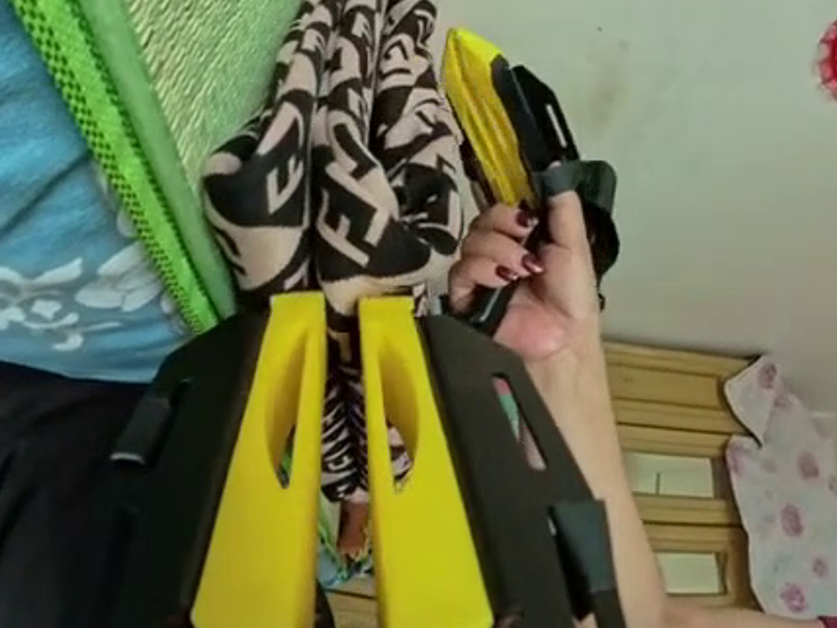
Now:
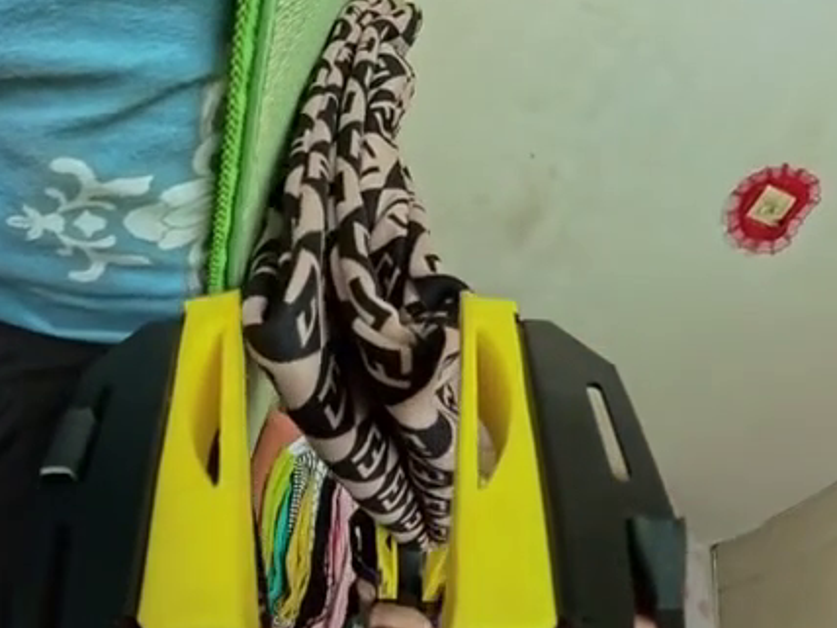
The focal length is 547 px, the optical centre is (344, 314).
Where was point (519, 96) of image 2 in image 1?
out of view
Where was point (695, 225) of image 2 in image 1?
[786, 80]
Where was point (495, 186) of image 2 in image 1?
[565, 67]
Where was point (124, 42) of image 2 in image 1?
out of view
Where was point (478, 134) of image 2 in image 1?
[535, 15]
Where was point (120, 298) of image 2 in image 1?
[112, 354]
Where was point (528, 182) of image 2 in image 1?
[599, 58]
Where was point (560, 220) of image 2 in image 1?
[640, 92]
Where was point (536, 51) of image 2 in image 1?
out of view
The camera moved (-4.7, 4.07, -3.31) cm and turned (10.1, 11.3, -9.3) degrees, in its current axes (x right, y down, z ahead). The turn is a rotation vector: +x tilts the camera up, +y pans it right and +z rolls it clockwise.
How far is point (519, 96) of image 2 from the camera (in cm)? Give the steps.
Same point in image 1: out of view, so can't triangulate
Depth by eye ≈ 127.1 cm
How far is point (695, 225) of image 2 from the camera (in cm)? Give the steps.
Same point in image 1: (786, 80)
Lens distortion: too large to triangulate
Depth by eye ≈ 141.7 cm
